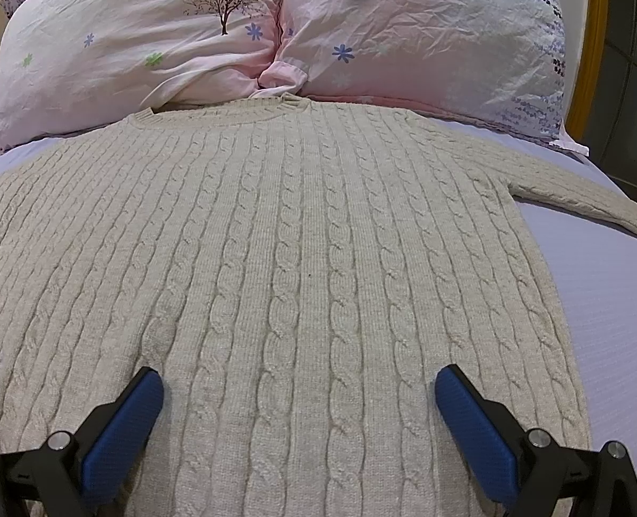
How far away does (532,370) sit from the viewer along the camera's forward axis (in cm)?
11.7

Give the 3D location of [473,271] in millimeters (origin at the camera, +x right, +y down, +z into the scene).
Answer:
(83, 6, 161)

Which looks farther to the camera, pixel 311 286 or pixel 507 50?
pixel 507 50

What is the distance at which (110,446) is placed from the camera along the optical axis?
0.064m

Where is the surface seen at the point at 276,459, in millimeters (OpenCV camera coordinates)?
(-14, 67, 94)

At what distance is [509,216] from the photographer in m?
0.196

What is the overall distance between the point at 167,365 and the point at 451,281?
138 mm

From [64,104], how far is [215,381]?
1.768 feet

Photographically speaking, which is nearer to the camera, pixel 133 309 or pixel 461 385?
pixel 461 385

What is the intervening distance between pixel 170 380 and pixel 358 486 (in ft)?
0.263

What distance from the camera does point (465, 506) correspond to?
0.080m

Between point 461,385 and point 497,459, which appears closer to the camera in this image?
point 497,459

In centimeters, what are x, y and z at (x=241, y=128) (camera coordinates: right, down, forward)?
(-7.5, -13.1, 30.3)

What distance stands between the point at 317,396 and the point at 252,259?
7.9cm

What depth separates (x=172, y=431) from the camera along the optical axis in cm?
9.7

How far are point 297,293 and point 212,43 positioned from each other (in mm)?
409

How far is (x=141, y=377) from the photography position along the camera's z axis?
97 millimetres

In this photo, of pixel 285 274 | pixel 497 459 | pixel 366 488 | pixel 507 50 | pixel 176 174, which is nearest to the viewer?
pixel 497 459

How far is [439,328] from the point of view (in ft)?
0.446

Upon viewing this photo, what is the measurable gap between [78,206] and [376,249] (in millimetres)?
216

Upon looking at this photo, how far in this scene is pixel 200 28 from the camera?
35.4 centimetres

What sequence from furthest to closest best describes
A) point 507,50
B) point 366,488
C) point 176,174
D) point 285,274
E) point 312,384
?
point 507,50 > point 176,174 > point 285,274 > point 312,384 > point 366,488

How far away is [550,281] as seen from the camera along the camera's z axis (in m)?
0.155
